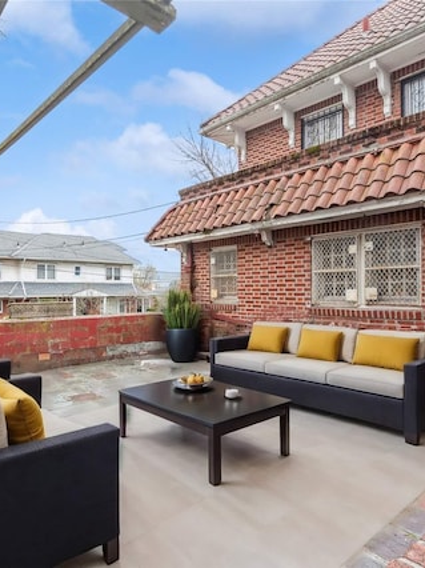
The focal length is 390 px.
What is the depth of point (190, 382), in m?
3.75
